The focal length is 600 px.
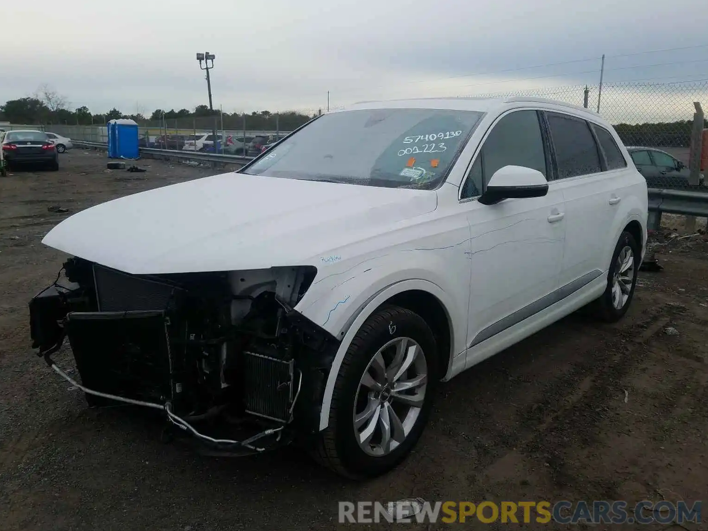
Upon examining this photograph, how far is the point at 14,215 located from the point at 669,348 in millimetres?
11212

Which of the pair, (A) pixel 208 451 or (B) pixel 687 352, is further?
(B) pixel 687 352

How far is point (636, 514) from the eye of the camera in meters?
2.77

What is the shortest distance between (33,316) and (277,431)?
160cm

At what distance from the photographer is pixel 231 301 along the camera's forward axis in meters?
2.69

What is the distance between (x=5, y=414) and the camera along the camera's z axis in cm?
354

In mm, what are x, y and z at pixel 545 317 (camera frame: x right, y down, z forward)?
(1318, 358, 4133)

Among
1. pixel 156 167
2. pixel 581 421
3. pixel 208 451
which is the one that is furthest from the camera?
pixel 156 167

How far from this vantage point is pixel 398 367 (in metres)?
2.96

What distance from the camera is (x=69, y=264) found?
128 inches

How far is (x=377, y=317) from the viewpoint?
2765 millimetres

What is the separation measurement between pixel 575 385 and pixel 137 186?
575 inches

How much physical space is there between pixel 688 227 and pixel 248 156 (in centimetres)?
1601

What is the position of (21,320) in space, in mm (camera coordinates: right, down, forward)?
(-2830, 471, 5082)

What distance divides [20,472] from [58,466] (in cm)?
18

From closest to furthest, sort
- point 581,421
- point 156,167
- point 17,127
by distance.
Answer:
point 581,421 < point 156,167 < point 17,127

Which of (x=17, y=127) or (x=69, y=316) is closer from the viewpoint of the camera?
(x=69, y=316)

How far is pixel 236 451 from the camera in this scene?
99.1 inches

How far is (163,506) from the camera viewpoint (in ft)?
9.00

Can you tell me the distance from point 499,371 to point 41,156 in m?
22.2

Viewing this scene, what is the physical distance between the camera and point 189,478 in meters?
2.97

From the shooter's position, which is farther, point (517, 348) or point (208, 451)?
point (517, 348)

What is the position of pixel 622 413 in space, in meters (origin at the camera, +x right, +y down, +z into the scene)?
(1.65, 0.91, 3.70)
